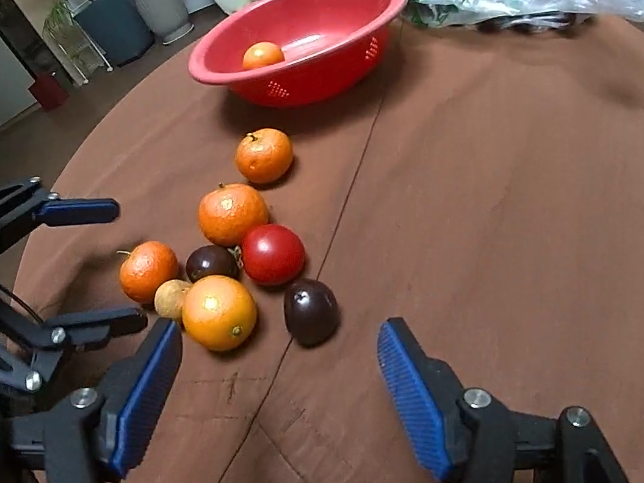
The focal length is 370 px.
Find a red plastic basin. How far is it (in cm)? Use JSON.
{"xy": [326, 19], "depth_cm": 33.6}
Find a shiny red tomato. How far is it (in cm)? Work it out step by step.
Pixel: (273, 254)
Edge pixels: (266, 223), (280, 286)
Apparent size = sqrt((280 - 266)^2 + (286 - 223)^2) = 65 px
Actual size ≈ 3.2 cm
Distance = focal length * actual size / apparent size = 370 * 3.2 / 65 = 18.2 cm
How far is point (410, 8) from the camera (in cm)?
28.9
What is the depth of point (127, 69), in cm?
223.7
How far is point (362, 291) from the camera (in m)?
0.173
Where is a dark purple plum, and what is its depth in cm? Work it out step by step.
Pixel: (309, 303)
Edge pixels: (300, 279), (321, 344)
Apparent size = sqrt((321 - 300)^2 + (344 - 279)^2) = 68 px
Actual size ≈ 3.0 cm
Distance = focal length * actual size / apparent size = 370 * 3.0 / 68 = 16.3 cm
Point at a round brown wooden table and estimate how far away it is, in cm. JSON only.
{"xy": [552, 202], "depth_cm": 15.5}
